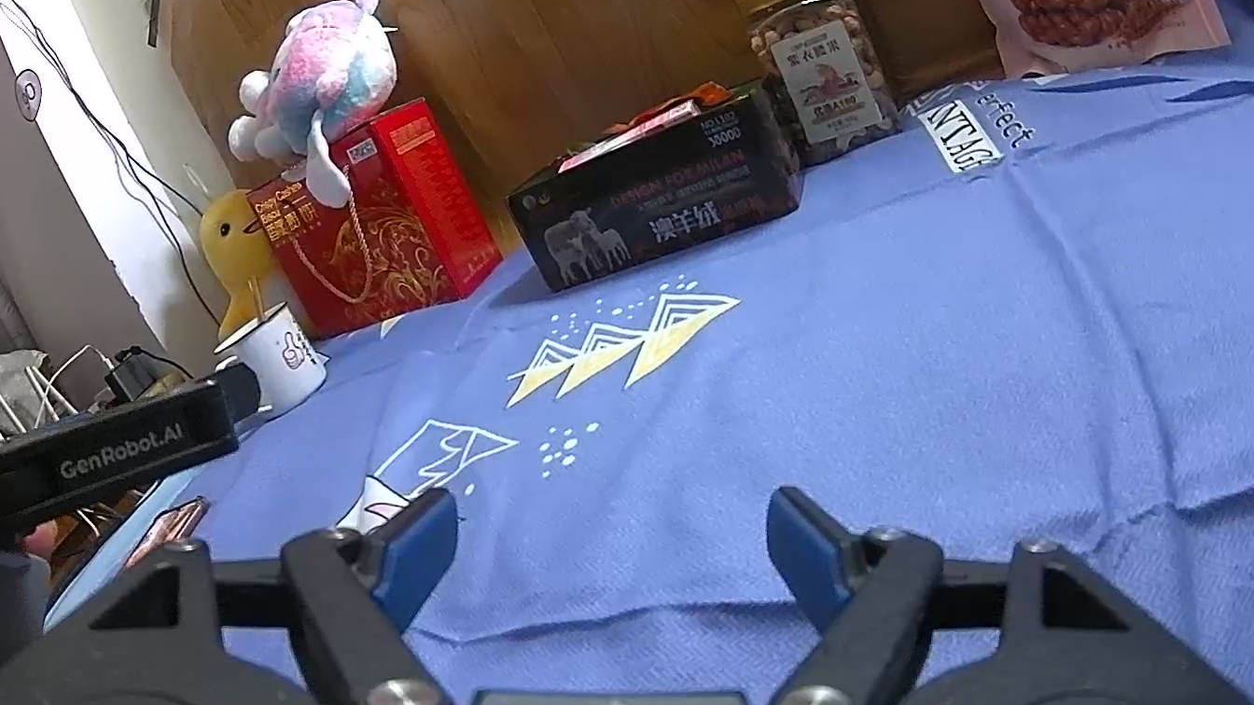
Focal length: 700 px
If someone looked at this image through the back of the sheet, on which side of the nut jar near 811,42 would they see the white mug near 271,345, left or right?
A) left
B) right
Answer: B
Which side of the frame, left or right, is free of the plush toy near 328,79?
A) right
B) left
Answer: A
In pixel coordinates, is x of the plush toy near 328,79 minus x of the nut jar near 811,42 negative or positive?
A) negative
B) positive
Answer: A
